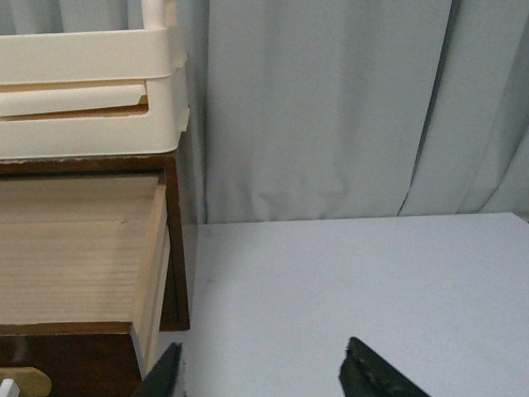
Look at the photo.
Along the approach direction, how far is the drawer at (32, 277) past the fingertips? I need it in millimetres. Answer: approx. 251 millimetres
Quick one: lateral offset from the jaws to the drawer? I need it in millimetres. Answer: left: 173 millimetres
